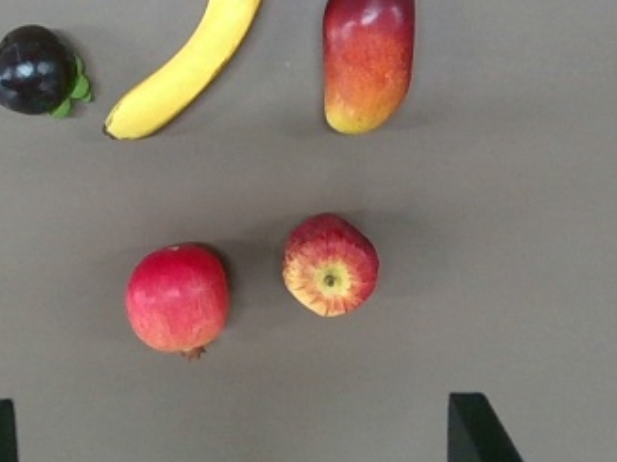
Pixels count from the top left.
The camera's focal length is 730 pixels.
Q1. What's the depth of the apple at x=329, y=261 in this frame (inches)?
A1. About 20.3 in.

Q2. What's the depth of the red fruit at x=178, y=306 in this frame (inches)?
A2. About 20.5 in.

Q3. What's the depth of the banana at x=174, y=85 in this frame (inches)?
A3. About 20.1 in.

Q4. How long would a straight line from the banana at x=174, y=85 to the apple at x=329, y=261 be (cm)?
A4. About 16.4 cm.

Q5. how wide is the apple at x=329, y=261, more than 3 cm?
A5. Yes.

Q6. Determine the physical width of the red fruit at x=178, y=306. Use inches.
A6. About 2.9 in.

